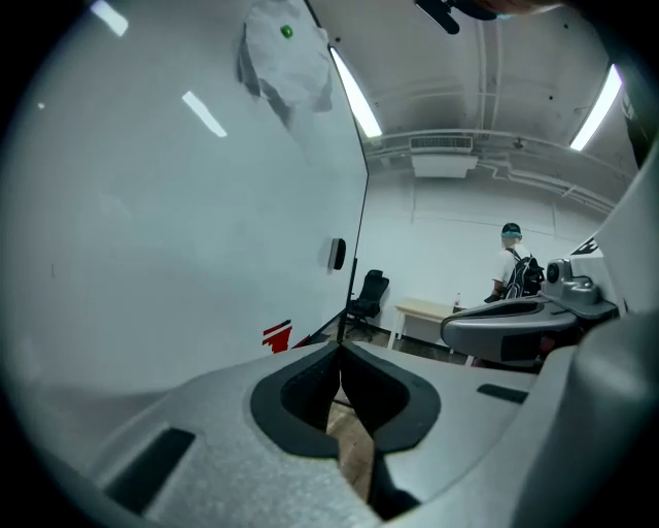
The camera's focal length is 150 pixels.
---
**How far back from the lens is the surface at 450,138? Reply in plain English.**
The camera is 140 centimeters from the surface at 450,138.

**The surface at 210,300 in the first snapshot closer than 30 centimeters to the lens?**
Yes

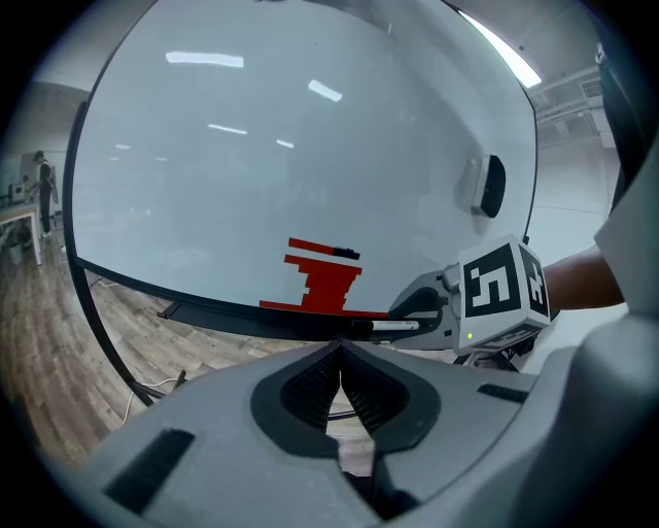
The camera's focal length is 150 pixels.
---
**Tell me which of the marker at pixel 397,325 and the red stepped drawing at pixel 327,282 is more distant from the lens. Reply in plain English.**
The marker, I'd say.

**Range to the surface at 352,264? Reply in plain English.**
It's 21 centimeters away.

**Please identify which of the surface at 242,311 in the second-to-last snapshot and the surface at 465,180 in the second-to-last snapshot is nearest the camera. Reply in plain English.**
It looks like the surface at 242,311 in the second-to-last snapshot is nearer.

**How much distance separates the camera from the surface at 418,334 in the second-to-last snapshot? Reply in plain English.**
That's 224 centimeters.

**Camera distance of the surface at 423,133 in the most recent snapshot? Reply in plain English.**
Close to 16 centimeters.

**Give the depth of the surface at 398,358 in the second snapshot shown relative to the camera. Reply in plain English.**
8 centimeters, roughly.

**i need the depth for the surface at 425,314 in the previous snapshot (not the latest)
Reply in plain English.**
Roughly 144 centimeters.

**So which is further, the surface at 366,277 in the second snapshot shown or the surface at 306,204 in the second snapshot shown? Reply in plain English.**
That's the surface at 366,277 in the second snapshot shown.

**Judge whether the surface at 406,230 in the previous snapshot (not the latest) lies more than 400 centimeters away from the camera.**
No

